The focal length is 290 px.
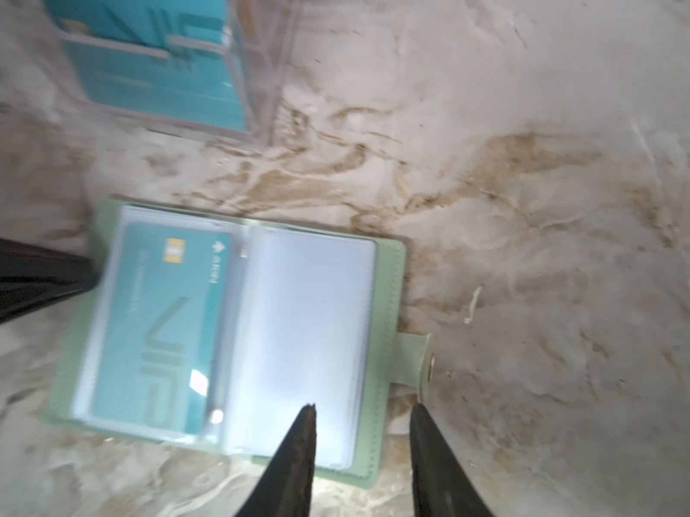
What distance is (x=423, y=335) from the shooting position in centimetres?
13.7

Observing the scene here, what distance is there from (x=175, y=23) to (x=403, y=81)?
102 millimetres

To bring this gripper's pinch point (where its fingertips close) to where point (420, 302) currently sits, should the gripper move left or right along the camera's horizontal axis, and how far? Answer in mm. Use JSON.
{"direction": "right", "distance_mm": 32}

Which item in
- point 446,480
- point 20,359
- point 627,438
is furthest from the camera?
point 20,359

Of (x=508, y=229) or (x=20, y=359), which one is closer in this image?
(x=508, y=229)

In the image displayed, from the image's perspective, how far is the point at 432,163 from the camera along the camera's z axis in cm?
14.3

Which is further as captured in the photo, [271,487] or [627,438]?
[627,438]

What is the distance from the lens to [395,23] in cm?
15.2

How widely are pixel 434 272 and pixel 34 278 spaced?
17.3 centimetres

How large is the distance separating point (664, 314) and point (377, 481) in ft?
0.495

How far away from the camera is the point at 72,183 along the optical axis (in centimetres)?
16.4

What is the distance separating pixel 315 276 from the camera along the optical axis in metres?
0.136

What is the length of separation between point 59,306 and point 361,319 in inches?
6.09

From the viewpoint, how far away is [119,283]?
5.76 inches

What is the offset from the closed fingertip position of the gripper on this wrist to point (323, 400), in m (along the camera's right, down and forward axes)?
(-0.015, 0.011, 0.038)

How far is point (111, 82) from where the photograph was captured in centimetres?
14.5

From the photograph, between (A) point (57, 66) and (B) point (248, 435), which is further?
(A) point (57, 66)

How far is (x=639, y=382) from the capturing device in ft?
0.406

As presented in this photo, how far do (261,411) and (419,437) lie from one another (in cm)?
8.3

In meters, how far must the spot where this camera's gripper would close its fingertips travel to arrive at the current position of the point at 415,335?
0.053

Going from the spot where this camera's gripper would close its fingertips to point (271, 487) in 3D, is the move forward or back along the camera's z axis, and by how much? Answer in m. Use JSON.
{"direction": "back", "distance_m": 0.030}

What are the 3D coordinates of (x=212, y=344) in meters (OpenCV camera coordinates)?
(-0.060, 0.037, 0.138)

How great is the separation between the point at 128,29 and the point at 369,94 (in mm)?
107

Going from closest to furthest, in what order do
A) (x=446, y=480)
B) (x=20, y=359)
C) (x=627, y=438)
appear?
(x=446, y=480), (x=627, y=438), (x=20, y=359)

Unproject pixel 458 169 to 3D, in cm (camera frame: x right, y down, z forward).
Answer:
(5.7, -4.2, 14.1)

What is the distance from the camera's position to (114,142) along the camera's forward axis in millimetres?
163

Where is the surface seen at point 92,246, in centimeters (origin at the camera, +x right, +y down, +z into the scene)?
(-12.9, -0.6, 15.8)
